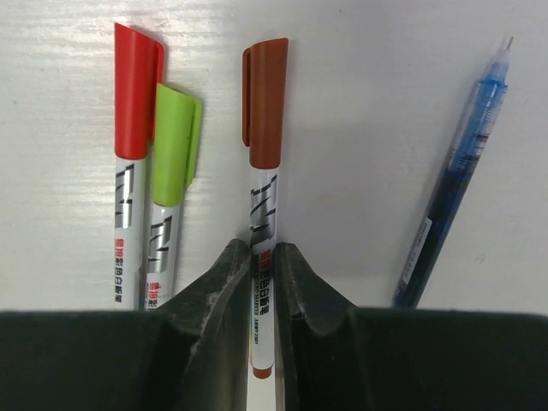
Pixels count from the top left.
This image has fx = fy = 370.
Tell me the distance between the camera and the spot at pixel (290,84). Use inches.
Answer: approx. 5.0 inches
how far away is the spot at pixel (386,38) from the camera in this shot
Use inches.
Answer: approx. 4.8 inches
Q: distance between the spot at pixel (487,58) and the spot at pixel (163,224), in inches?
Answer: approx. 5.1 inches
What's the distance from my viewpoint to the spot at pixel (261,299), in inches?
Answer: approx. 6.0 inches
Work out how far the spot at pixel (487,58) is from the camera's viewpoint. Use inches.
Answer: approx. 5.0 inches
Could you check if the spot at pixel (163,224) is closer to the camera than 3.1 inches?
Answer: no
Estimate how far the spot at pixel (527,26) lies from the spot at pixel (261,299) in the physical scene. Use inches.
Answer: approx. 5.4 inches
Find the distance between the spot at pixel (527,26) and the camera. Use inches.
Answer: approx. 4.9 inches
